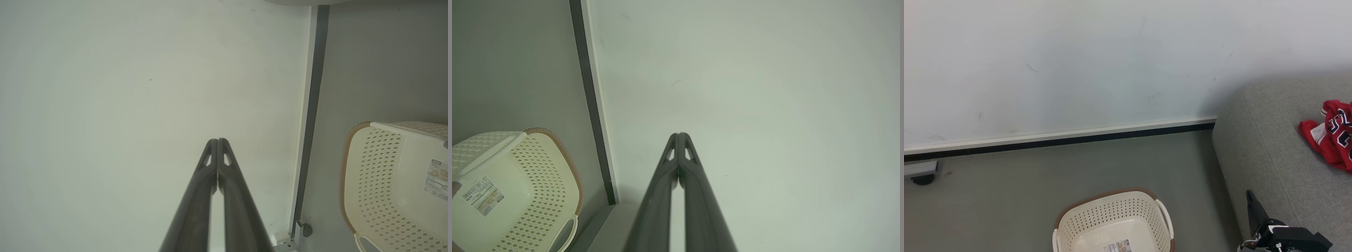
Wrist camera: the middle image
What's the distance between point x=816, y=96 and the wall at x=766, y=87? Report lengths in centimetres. 8.3 centimetres
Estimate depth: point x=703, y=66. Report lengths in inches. 12.9 inches
